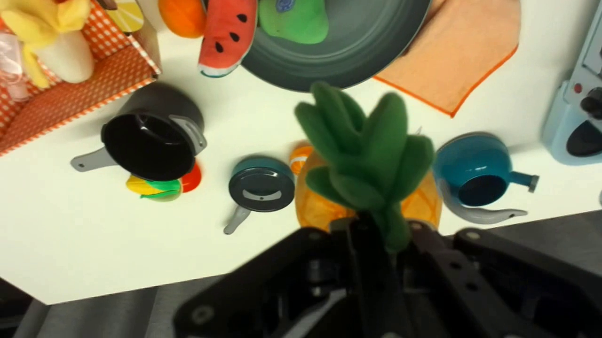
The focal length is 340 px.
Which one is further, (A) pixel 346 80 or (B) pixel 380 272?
(A) pixel 346 80

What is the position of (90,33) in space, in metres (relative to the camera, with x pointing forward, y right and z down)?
(0.416, -0.256, -0.165)

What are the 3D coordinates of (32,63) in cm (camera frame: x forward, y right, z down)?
(38.3, -29.9, -11.9)

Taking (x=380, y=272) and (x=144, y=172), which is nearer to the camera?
(x=380, y=272)

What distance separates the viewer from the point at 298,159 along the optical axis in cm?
53.8

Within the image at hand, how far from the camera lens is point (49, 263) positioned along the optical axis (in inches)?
30.17

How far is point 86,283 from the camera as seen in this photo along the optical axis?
2.732ft

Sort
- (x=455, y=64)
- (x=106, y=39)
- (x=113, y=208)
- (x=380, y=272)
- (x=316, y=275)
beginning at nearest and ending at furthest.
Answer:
(x=380, y=272), (x=316, y=275), (x=106, y=39), (x=455, y=64), (x=113, y=208)

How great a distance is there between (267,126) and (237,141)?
0.06 metres

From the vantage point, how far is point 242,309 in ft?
0.29

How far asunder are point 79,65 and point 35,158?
259 mm

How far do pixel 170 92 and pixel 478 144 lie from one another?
0.46 meters

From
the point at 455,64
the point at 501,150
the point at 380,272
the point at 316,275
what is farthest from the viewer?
the point at 501,150

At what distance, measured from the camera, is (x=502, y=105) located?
522 millimetres

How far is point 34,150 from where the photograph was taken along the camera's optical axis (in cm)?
54.2

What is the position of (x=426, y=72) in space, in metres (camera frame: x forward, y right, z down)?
(0.474, 0.170, -0.134)

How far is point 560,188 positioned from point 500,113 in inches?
10.42

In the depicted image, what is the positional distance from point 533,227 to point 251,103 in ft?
2.80

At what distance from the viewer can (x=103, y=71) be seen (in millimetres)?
417

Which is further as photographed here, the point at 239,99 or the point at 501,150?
the point at 501,150

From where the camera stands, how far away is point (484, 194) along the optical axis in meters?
0.56

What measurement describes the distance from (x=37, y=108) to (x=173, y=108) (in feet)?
0.57

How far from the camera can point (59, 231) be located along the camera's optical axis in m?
0.69
